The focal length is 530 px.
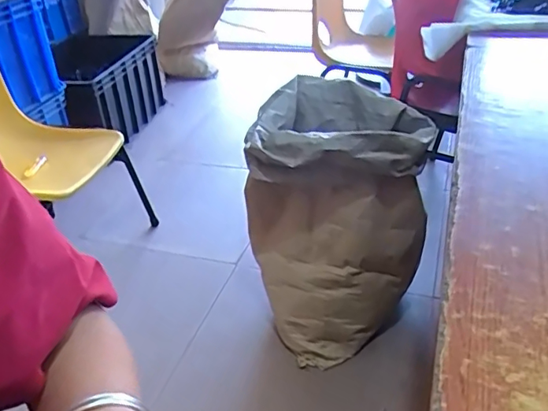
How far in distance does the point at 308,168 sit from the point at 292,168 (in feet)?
0.111

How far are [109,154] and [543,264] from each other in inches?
43.27

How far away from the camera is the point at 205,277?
4.574 ft

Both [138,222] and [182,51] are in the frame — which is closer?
[138,222]

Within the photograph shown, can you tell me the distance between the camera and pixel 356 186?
0.978 m

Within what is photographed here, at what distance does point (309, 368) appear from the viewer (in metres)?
1.080

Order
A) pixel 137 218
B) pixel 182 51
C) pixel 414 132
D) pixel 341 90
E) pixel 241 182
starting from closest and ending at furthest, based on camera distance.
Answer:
1. pixel 414 132
2. pixel 341 90
3. pixel 137 218
4. pixel 241 182
5. pixel 182 51

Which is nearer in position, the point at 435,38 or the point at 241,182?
the point at 435,38

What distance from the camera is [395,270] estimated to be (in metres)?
1.038

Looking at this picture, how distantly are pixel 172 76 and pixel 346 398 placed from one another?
180.1cm

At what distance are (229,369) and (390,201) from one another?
50.1 centimetres

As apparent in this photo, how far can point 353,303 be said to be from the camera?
3.450 ft

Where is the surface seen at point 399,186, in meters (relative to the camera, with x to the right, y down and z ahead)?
(0.228, -0.034, 0.962)

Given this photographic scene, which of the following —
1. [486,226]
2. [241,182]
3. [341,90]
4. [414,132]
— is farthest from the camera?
[241,182]

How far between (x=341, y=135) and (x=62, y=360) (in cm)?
68.0

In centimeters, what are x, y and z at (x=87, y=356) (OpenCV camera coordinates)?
(-10.9, 8.9, 31.1)

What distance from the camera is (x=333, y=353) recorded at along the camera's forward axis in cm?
108.3

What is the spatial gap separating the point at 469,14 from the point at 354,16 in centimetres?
161.9

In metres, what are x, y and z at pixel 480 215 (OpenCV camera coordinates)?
(0.191, 0.009, 0.490)

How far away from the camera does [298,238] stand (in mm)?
1074

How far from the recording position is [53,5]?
207.0 cm

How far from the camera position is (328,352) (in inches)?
42.65

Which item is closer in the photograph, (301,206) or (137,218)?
(301,206)
